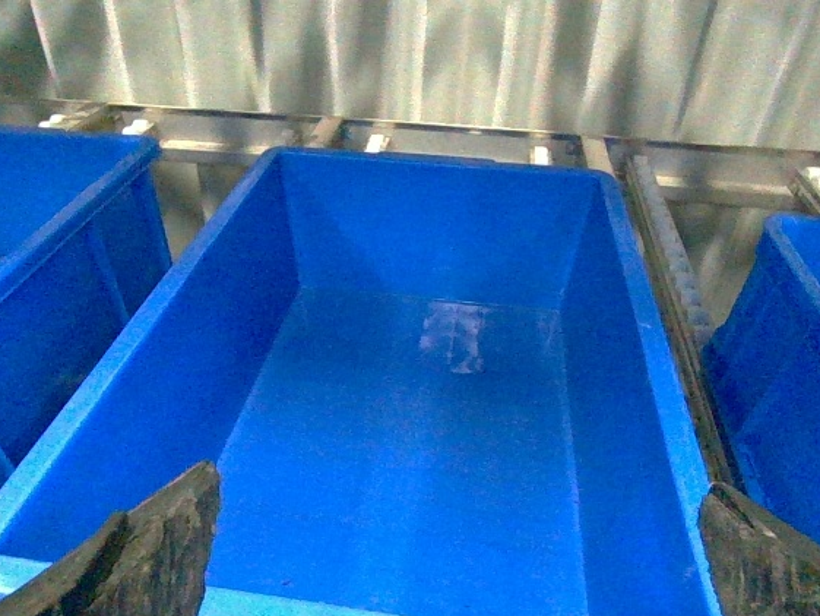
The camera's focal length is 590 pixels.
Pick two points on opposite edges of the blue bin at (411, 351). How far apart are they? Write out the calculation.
Physical span ≈ 35.7 cm
Edge pixels: (55, 424), (692, 426)
Span in pixels = √((692 − 55)² + (426 − 424)²) = 637 px
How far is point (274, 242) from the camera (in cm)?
62.6
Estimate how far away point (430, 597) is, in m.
0.416
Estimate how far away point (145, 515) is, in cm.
8.7
